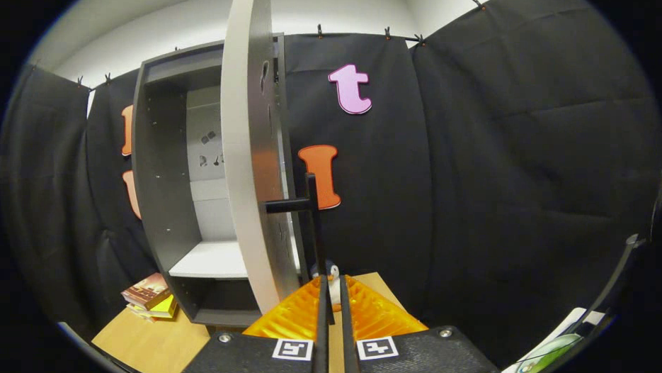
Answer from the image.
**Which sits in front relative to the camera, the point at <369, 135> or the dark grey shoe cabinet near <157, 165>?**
dark grey shoe cabinet near <157, 165>

